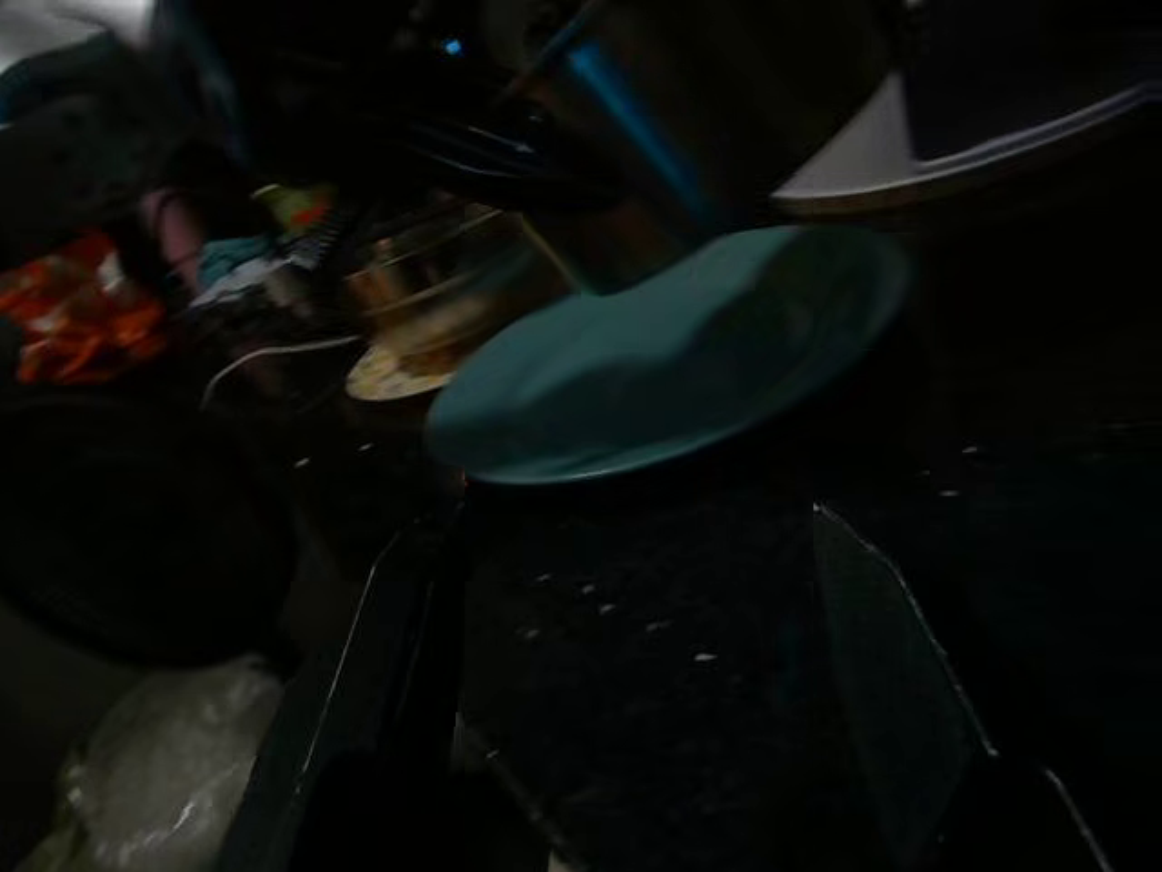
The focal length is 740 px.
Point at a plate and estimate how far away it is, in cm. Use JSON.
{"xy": [600, 386], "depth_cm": 33.4}
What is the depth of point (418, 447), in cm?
38.5
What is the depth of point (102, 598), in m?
0.82
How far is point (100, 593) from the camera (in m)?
0.82
